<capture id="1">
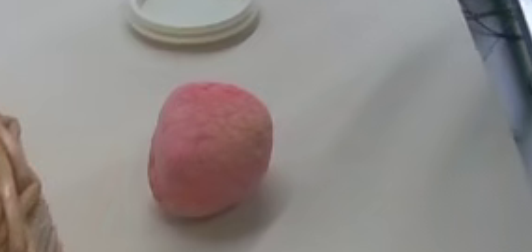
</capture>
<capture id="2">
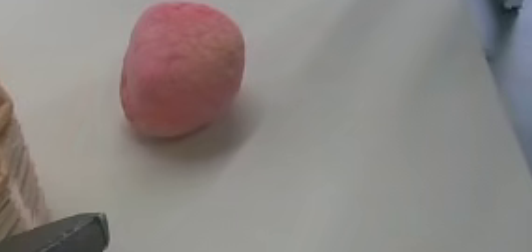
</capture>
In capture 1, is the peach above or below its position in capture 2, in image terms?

below

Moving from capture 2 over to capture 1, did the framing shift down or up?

up

